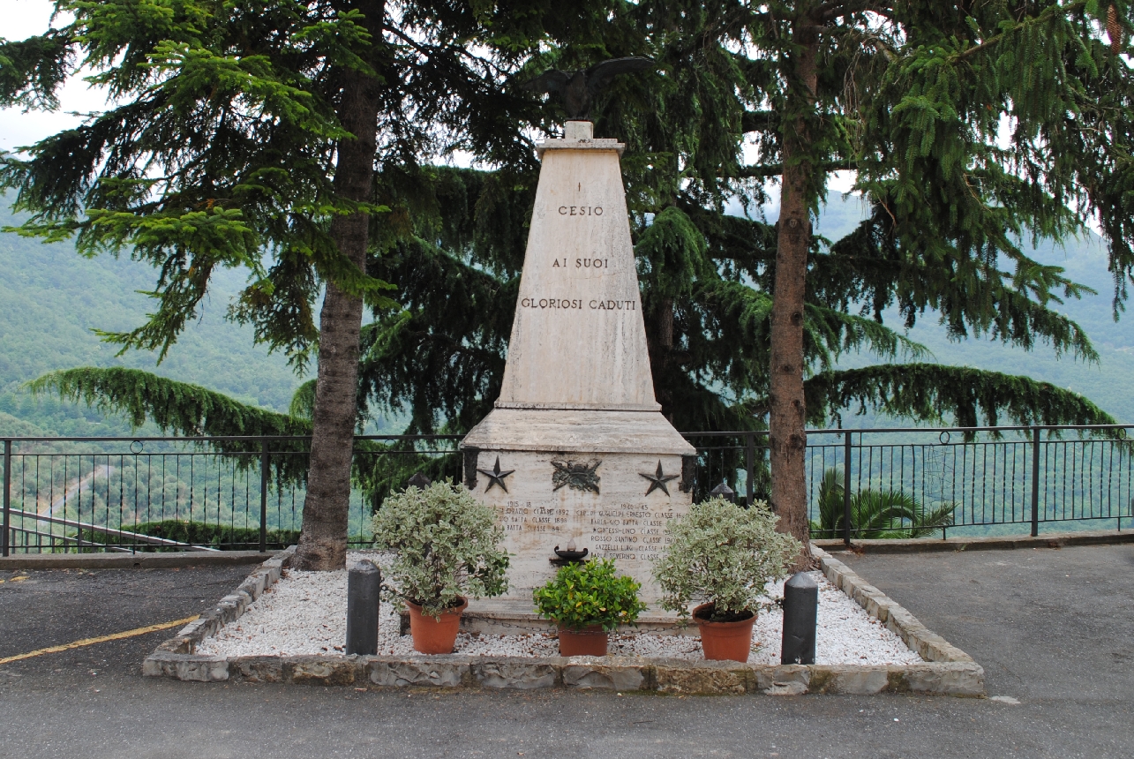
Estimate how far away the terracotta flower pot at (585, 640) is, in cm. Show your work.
Edge pixels: (559, 643), (607, 639)
Actual size ≈ 28.0 cm
Size in the image = sqrt((607 - 559)^2 + (643 - 639)^2) = 48 px
Focal length ≈ 840 px
Depth = focal length * actual size / size in the image = 840 * 28.0 / 48 = 490.0 cm
